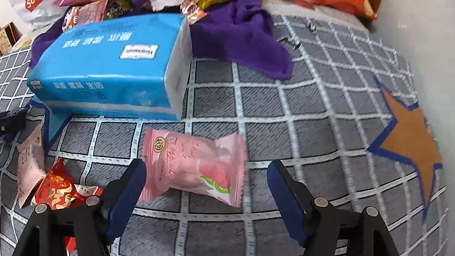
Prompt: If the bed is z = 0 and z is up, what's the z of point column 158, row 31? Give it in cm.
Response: 5.6

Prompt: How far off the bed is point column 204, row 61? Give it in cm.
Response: 0.0

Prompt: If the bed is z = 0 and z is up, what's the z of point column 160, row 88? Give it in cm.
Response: 4.4

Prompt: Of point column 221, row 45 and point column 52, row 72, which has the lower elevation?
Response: point column 221, row 45

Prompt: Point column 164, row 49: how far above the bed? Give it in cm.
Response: 5.5

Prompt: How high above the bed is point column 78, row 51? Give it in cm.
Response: 5.7

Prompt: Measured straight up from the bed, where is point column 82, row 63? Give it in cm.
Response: 5.6

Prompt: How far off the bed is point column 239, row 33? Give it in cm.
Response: 3.0

